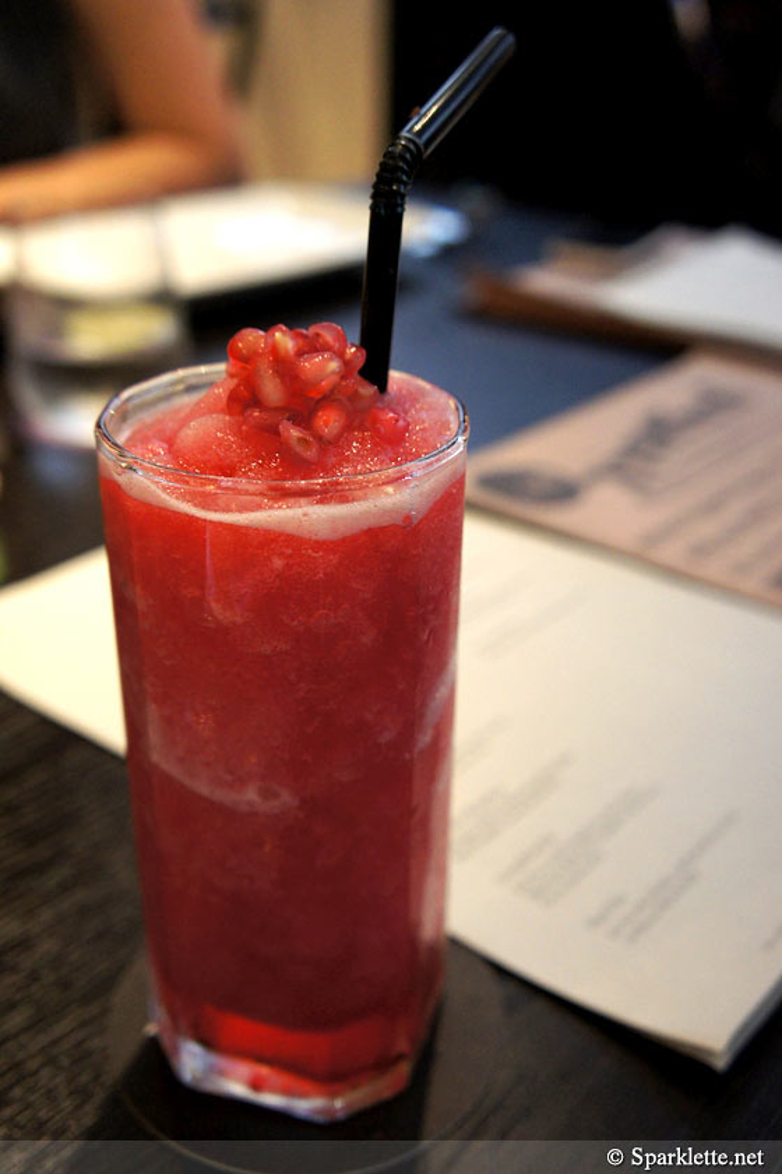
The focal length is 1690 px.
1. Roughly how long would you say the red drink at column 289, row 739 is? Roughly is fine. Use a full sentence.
Along its longest axis, the red drink at column 289, row 739 measures 0.15 metres.
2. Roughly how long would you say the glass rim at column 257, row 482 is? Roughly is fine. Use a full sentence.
Along its longest axis, the glass rim at column 257, row 482 measures 0.07 metres.
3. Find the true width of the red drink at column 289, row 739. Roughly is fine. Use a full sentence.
A gripper closing on the red drink at column 289, row 739 needs an opening of about 0.06 metres.
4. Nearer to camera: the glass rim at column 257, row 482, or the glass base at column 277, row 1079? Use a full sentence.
Of the glass rim at column 257, row 482 and the glass base at column 277, row 1079, the shallower in depth is the glass rim.
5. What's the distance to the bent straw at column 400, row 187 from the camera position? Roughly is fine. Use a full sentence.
Measured from the camera, the bent straw at column 400, row 187 is 0.33 metres away.
